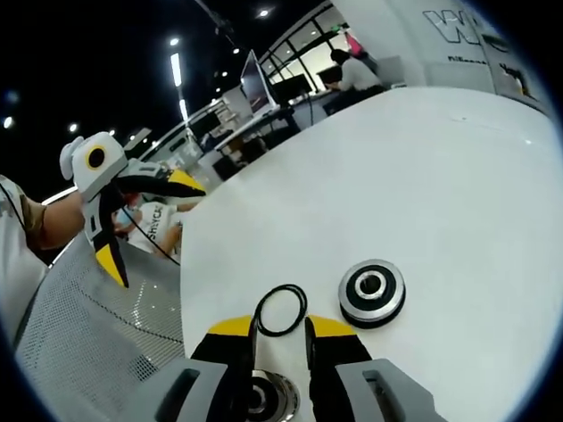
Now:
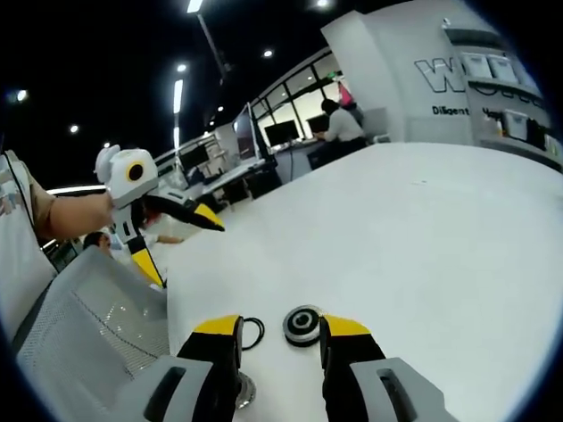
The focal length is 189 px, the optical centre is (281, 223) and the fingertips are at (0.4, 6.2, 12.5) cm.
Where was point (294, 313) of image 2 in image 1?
[354, 276]
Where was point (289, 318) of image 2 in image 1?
[348, 282]
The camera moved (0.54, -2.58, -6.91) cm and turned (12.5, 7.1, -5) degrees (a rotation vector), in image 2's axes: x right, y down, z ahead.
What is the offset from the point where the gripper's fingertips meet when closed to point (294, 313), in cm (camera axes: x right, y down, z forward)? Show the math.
In image 1: (354, 276)
Lens distortion: too large to triangulate
Estimated depth ≈ 17.4 cm
Right of the camera ≈ 1.3 cm
Down from the camera ≈ 9.0 cm
From the fingertips = (right, down, depth) − fingertips = (1.3, 9.0, 17.4) − (0.4, 6.2, 12.5) = (0.9, 2.8, 4.9) cm
Would the fingertips close on that exact spot? no
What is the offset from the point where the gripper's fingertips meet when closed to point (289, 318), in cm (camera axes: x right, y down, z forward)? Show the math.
In image 1: (348, 282)
Lens distortion: too large to triangulate
Estimated depth ≈ 17.1 cm
Right of the camera ≈ 0.8 cm
Down from the camera ≈ 9.4 cm
From the fingertips = (right, down, depth) − fingertips = (0.8, 9.4, 17.1) − (0.4, 6.2, 12.5) = (0.4, 3.2, 4.6) cm
Would the fingertips close on that exact spot? no
